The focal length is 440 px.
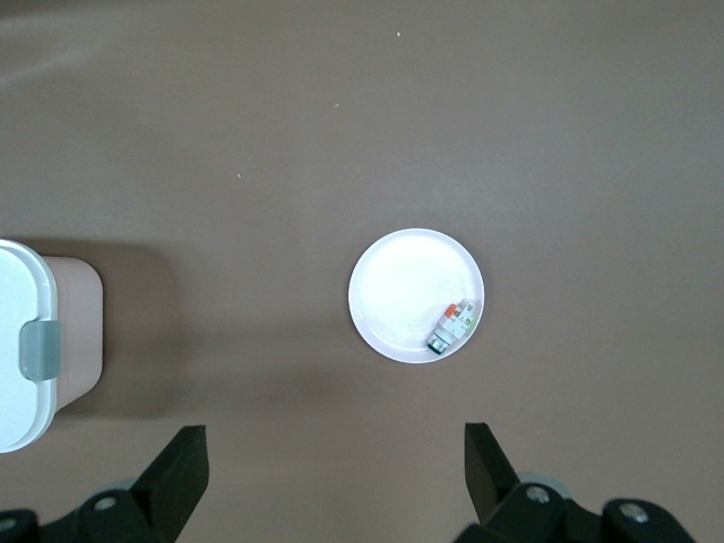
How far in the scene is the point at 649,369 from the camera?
0.612 m

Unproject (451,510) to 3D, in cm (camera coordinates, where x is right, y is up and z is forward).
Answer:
(12.6, -34.3, 62.7)

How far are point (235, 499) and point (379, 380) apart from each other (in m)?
0.274

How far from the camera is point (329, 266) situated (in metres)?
0.616

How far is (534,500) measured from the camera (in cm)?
10.1

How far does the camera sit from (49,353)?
475 millimetres

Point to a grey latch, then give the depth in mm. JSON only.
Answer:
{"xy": [40, 347], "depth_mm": 469}

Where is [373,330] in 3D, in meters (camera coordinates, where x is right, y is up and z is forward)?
(0.013, -0.081, 0.613)

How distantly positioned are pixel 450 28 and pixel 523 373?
0.490m

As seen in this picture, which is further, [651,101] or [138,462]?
[138,462]

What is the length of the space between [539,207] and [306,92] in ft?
1.183

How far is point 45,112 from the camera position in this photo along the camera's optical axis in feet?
2.013

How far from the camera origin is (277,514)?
63.3 centimetres

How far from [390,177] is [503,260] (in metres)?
0.196

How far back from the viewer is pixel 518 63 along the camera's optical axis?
0.597 meters

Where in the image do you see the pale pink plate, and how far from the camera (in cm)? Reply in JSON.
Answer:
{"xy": [396, 300], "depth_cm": 61.3}

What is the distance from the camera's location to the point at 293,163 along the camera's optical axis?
2.000 feet
